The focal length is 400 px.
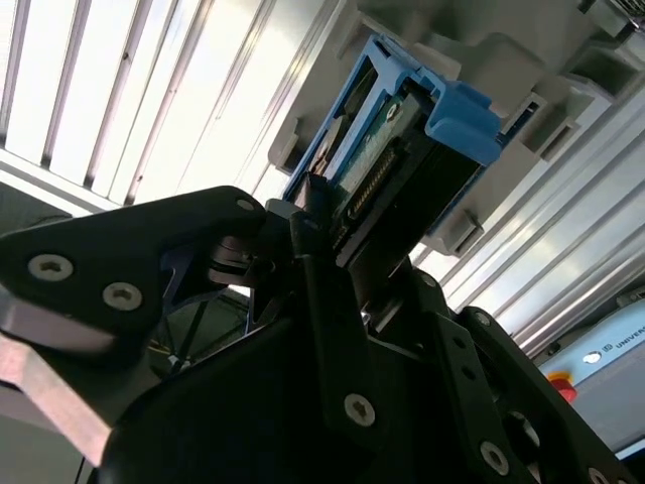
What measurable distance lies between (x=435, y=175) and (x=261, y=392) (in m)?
0.07

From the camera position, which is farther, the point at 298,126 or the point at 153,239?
the point at 298,126

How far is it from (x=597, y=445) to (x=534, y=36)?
30.4cm

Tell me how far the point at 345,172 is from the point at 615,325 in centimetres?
40.2

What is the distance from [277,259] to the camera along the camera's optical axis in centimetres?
11.3

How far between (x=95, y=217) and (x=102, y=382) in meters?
0.04

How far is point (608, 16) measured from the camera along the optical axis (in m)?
0.29

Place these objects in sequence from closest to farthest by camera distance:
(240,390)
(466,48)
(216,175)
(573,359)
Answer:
(240,390), (466,48), (216,175), (573,359)

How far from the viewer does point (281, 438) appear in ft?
0.21

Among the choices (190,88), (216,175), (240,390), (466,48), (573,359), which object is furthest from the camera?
(573,359)

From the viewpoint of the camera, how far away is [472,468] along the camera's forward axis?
66 millimetres

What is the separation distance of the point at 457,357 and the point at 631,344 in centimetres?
44.4

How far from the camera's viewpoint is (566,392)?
425 millimetres

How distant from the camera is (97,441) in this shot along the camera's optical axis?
0.06 meters

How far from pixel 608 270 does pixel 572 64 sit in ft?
0.75

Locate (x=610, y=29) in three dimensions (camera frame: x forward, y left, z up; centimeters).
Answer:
(29.6, -21.7, 15.7)

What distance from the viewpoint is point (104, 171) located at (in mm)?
375

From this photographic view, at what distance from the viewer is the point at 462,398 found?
78mm

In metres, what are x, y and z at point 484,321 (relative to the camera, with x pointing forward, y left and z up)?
(0.119, -0.049, -0.024)

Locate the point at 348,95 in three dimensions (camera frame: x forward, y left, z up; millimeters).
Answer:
(194, -13, 70)

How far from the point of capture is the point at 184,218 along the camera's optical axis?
0.09 m

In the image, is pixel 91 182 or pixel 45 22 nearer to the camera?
pixel 45 22
